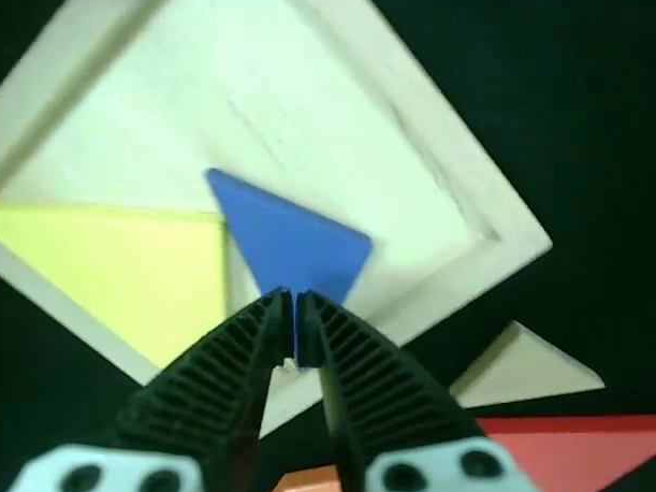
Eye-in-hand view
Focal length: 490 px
**How far is the pale triangle @ (x=524, y=367) from where the picture was taken, in m? A rough figure will do. Tell me briefly.**
0.15 metres from the camera.

**How far is the tray @ (x=441, y=179) from where the picture was taken, in m? A rough figure will do. Tell me briefly.**
0.13 metres from the camera.

**How far is the yellow triangle @ (x=126, y=272) from where the picture was taken, in m? A rough figure will do. Tell me briefly.**
0.14 metres from the camera.

**How far is the blue triangle @ (x=292, y=245) from where the picture was taken, in m? A rough figure will do. Tell me briefly.**
0.13 metres from the camera.

**How far is pixel (x=510, y=283) from where the picture was taken, in m? A rough figure will do. Tell me briefly.**
0.15 metres from the camera.

